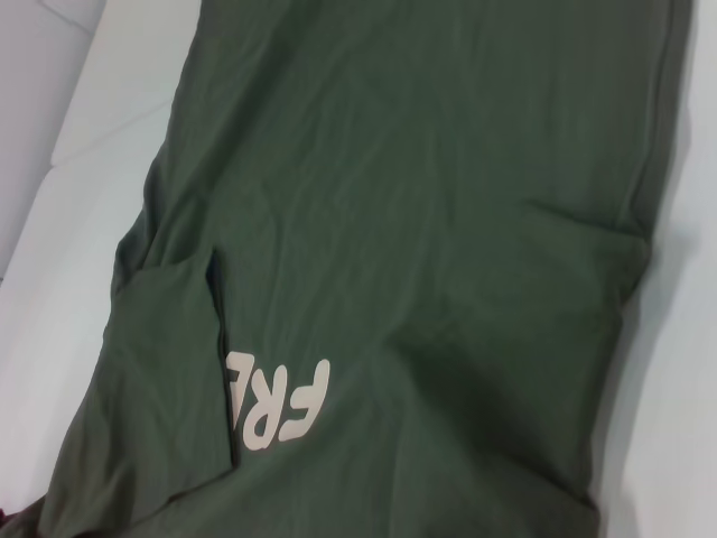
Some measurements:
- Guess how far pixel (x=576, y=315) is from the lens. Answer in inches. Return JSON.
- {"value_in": 11.4}
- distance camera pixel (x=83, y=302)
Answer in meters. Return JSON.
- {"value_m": 0.677}
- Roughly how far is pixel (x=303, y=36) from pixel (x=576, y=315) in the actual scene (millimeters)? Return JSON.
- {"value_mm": 367}
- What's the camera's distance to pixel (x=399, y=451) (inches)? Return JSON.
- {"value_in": 12.7}
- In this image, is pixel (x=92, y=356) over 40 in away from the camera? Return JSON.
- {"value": false}
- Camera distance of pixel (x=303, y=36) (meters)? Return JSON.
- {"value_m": 0.556}
